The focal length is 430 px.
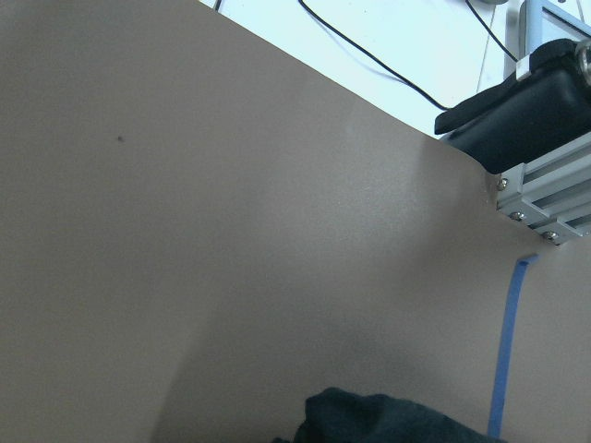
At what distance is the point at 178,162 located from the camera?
0.806ft

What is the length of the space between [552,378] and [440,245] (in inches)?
4.82

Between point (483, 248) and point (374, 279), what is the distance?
0.096m

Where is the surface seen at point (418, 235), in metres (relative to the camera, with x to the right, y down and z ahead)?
(0.083, 0.008, 0.292)

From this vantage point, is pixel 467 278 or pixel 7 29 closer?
pixel 7 29

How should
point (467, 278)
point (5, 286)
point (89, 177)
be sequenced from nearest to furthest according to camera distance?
point (5, 286)
point (89, 177)
point (467, 278)

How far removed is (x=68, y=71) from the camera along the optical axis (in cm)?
23.8

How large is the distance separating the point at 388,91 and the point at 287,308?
317 millimetres

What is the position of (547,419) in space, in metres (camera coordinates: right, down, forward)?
(0.168, 0.131, 0.286)

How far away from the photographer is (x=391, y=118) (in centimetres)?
31.5

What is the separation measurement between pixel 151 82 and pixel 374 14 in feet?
1.125

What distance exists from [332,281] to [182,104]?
139 millimetres

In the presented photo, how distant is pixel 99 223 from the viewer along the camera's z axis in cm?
22.0

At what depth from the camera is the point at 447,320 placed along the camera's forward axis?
0.280 meters

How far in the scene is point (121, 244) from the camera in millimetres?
221

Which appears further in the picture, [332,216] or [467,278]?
[467,278]

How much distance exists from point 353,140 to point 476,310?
0.142 m

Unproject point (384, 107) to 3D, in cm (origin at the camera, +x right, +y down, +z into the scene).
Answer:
(9.5, -12.6, 46.2)

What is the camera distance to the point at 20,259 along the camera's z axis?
203 mm

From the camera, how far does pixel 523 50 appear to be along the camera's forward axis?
0.557 m

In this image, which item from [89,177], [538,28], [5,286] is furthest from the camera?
[538,28]

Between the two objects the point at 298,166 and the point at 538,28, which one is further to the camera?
the point at 538,28

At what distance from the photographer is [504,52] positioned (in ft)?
1.869
